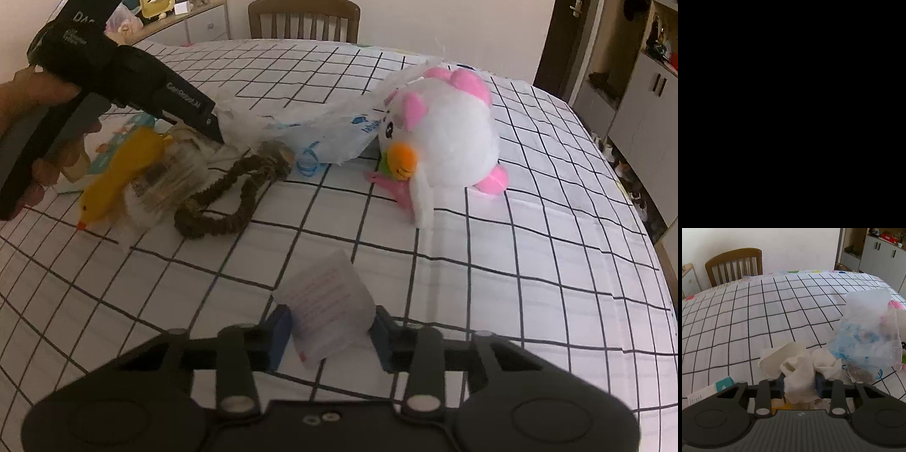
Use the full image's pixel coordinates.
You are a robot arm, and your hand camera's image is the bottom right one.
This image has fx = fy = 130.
**Question:** How far away from the viewer does the crumpled white tissue @ 800,374 sit?
**Answer:** 12.0 cm

**Question:** Looking at this photo, is the surface at 861,370 or the surface at 839,346 farther from where the picture was taken?
**Answer:** the surface at 839,346

**Question:** How far does the surface at 848,237 lie from the point of view of this shot?
**Answer:** 200.8 cm

**Question:** What is the Euclidean distance between the surface at 883,318 and the crumpled white tissue @ 800,374?
**Answer:** 18.1 cm

**Question:** Which is more close to camera, the surface at 841,265 or the surface at 812,269?
**Answer:** the surface at 812,269

